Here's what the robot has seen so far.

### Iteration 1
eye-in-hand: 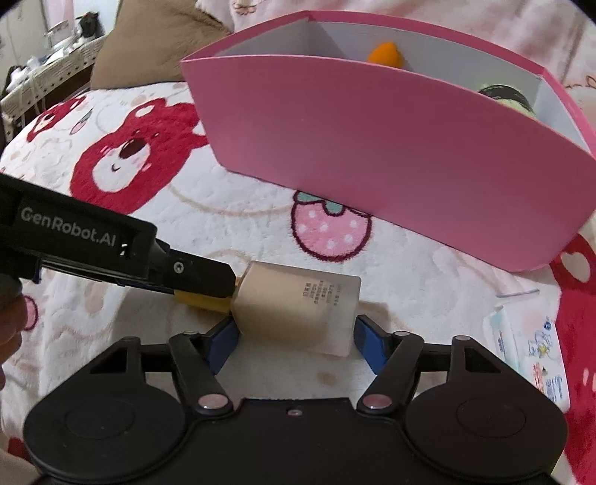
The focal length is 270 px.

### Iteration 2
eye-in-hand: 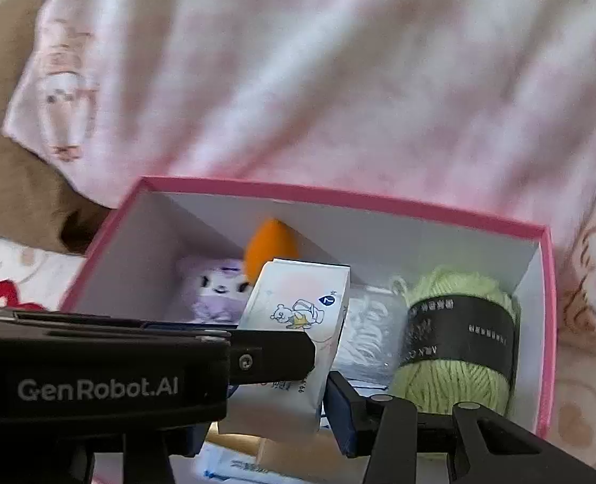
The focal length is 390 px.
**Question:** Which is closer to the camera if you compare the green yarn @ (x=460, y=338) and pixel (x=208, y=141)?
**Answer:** The green yarn @ (x=460, y=338).

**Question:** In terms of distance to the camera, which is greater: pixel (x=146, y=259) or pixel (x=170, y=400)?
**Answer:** Pixel (x=146, y=259).

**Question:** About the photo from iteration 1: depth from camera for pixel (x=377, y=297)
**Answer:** 15.9 centimetres.

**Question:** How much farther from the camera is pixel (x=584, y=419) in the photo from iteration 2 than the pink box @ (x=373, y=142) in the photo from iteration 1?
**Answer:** 7.4 centimetres.

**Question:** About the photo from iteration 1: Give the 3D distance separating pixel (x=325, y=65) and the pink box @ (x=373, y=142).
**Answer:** 5.0 centimetres.

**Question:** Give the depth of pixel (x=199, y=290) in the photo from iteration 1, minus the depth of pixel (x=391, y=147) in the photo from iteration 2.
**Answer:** -12.5 centimetres.

